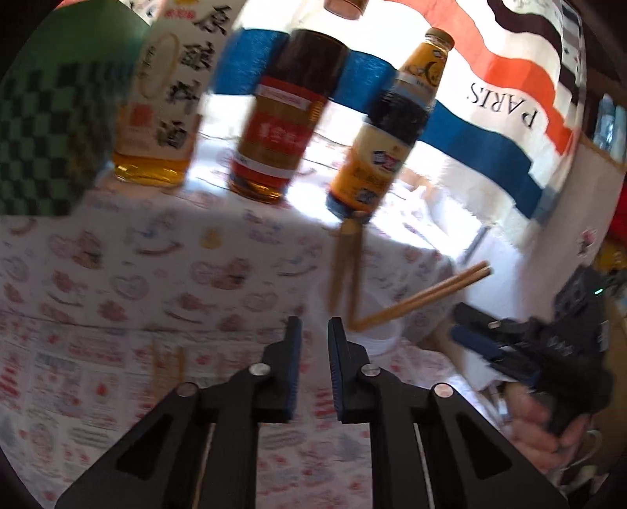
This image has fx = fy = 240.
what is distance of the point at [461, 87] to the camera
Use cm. 21.4 cm
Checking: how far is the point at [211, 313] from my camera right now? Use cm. 22.2 cm
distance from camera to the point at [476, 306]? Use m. 0.354 m
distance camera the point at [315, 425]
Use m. 0.197 m
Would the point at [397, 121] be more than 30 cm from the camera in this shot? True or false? false
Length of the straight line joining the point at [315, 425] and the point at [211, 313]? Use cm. 15.3 cm
